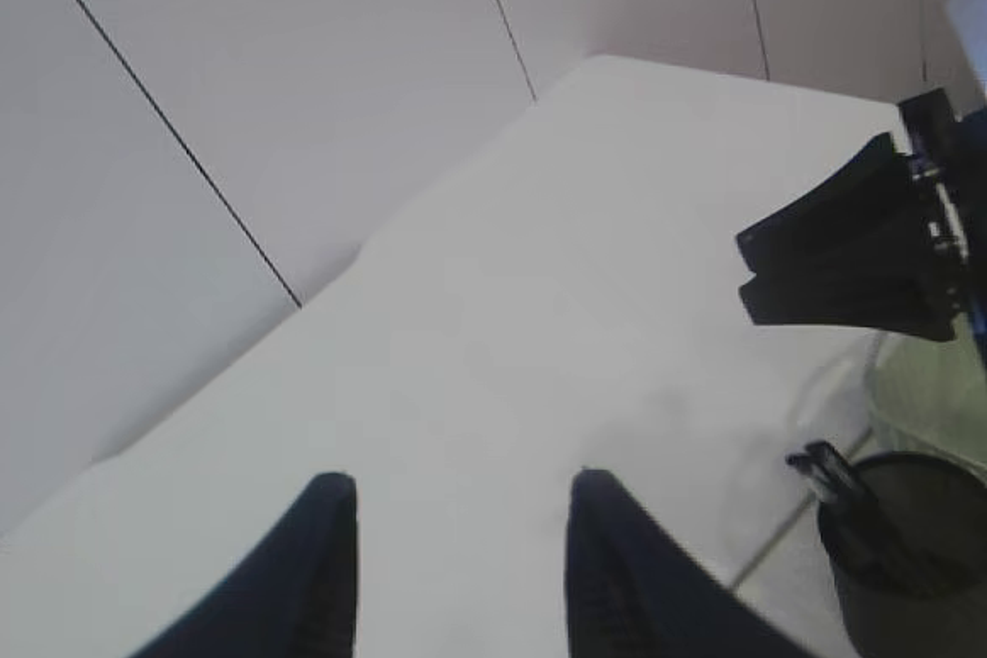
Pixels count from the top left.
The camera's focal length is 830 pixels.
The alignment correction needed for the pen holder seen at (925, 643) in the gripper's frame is 0.24 m to the right and 0.23 m down.
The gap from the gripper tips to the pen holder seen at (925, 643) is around 0.41 m.
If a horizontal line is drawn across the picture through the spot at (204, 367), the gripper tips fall below it.
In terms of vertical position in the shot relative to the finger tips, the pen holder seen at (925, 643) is further down.
